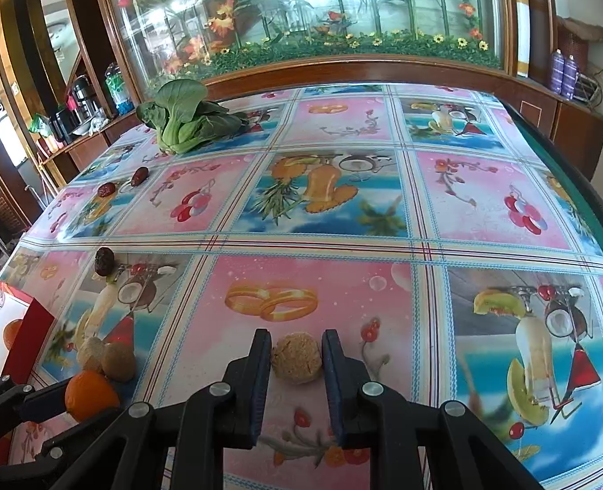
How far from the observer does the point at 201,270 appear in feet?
0.570

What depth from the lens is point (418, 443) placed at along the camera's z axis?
59 millimetres

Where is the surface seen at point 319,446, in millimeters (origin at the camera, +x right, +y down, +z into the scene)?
(8, 84, 92)

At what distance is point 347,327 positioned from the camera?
0.430 ft

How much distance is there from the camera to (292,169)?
0.810 feet

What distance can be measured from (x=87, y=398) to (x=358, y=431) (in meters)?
0.127

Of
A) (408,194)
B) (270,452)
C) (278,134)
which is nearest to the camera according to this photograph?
(270,452)

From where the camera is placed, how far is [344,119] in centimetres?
31.6

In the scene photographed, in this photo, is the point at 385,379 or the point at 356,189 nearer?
the point at 385,379

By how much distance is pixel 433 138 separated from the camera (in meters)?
0.262

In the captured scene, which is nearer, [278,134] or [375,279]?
[375,279]

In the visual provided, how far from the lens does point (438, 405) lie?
0.095 meters

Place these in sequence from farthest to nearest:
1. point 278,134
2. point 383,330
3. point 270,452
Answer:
1. point 278,134
2. point 383,330
3. point 270,452

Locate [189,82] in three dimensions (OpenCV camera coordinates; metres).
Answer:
(-0.143, -0.216, 0.290)

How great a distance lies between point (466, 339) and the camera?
113 mm

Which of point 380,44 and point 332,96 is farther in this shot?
point 380,44

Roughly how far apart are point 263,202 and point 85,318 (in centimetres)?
17.5

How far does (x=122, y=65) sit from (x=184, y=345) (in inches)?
60.09

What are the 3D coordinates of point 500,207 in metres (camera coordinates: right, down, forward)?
(0.158, -0.034, 0.174)

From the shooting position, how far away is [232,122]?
314 mm

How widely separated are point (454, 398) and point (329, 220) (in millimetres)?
136

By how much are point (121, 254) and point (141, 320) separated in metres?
0.087

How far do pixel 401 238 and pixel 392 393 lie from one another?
0.369ft
